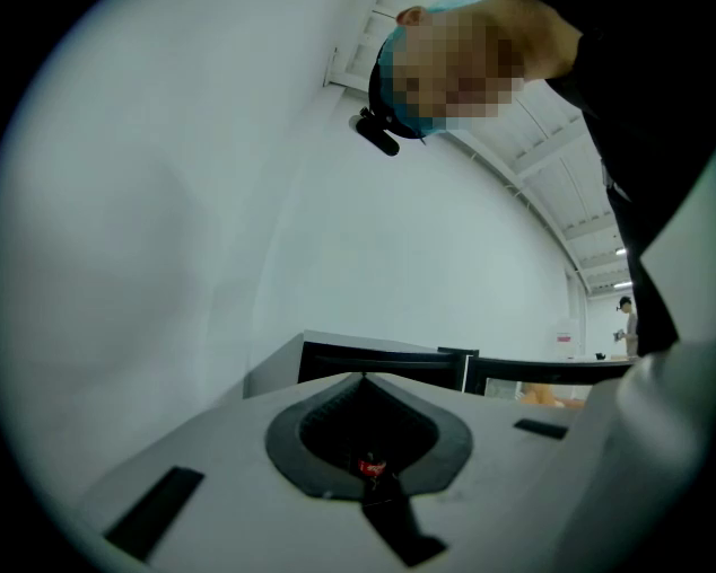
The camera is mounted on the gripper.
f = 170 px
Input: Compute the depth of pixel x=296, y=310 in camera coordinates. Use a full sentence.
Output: Measured from the camera, pixel x=296, y=310 is 0.563 m away.
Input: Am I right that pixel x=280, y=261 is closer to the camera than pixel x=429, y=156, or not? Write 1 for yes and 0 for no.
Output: 1
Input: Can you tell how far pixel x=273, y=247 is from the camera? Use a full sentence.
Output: Pixel x=273, y=247 has a depth from the camera of 0.568 m.
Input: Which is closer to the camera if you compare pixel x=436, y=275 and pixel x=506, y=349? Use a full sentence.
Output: Between pixel x=436, y=275 and pixel x=506, y=349, the one that comes first in depth is pixel x=436, y=275.
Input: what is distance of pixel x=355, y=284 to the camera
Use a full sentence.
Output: The z-distance from the camera to pixel x=355, y=284 is 0.659 m.
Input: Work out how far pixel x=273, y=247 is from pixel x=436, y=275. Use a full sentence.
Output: Pixel x=273, y=247 and pixel x=436, y=275 are 0.749 m apart.
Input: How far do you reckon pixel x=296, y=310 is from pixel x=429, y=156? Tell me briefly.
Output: Straight-line distance, pixel x=296, y=310 to pixel x=429, y=156: 1.383 m.
